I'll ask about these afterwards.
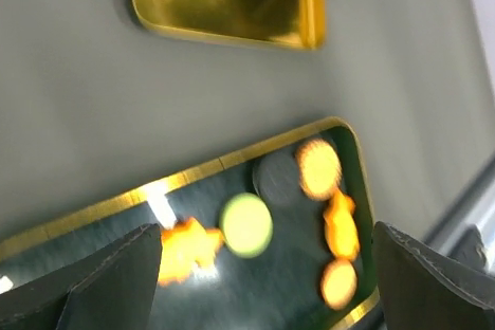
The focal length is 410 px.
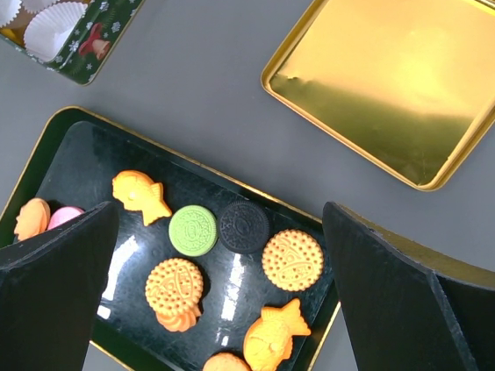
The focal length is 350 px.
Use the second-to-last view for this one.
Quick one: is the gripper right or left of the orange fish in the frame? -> left
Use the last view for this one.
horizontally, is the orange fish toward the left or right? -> left
